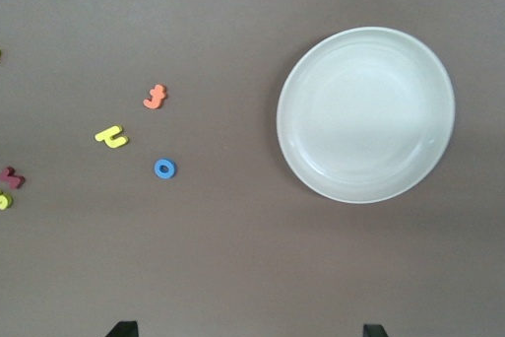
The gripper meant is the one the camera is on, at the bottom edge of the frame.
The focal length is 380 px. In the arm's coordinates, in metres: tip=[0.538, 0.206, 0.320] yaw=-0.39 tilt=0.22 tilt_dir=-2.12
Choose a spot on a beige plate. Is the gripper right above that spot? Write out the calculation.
Beige plate: pixel (365, 114)
Going straight down, the gripper lands at: (276, 155)
Offset right in the picture ~ 0.105 m
Offset up in the picture ~ 0.050 m
Picture right, in the arm's axes = (cos(yaw), sin(yaw)) = (cos(-0.39), sin(-0.39)) = (0.925, -0.380)
Picture up, in the arm's axes = (-sin(yaw), cos(yaw)) = (0.380, 0.925)
Move = offset right * picture right + offset up * picture up = 0.105 * (0.925, -0.380) + 0.050 * (0.380, 0.925) = (0.116, 0.006) m
Target = tip + move = (0.538, 0.206) + (0.116, 0.006) = (0.654, 0.212) m
Length of the move = sqrt(0.116**2 + 0.006**2) = 0.116 m
Lined up (within 0.02 m)? 0.116 >= 0.02, so no
